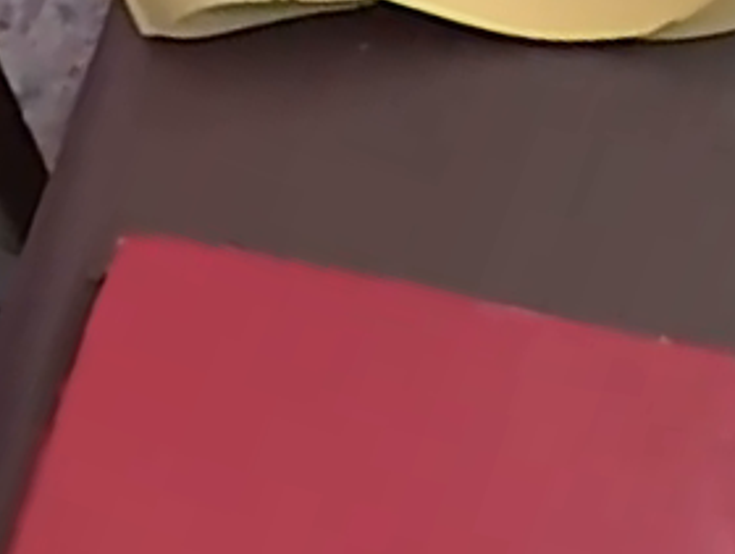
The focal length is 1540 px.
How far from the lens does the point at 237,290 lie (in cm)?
34.7

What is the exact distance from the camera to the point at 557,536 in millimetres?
328

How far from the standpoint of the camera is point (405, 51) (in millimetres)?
419

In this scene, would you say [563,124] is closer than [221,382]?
No

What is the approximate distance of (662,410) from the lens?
339 millimetres

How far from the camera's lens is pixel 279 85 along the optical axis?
16.41 inches

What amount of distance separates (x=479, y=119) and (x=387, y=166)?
2.8 centimetres

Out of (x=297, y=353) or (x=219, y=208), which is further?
(x=219, y=208)

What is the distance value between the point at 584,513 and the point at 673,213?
111 mm

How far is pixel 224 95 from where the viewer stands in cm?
41.4

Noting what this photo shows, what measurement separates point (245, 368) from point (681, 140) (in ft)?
0.478

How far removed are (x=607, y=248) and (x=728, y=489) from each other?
0.096 meters

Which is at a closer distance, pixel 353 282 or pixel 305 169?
pixel 353 282

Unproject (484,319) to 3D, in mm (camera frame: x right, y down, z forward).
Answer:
(26, 9, 350)

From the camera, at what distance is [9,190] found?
3.582 feet

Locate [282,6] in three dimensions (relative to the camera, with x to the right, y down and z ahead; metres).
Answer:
(-0.022, -0.071, 0.402)

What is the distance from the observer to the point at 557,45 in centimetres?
42.1

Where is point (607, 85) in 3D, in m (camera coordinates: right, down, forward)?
(0.065, -0.052, 0.423)

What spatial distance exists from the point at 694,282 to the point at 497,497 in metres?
0.102

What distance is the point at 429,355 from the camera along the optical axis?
13.57 inches

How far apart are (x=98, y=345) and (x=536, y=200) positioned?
0.139 m
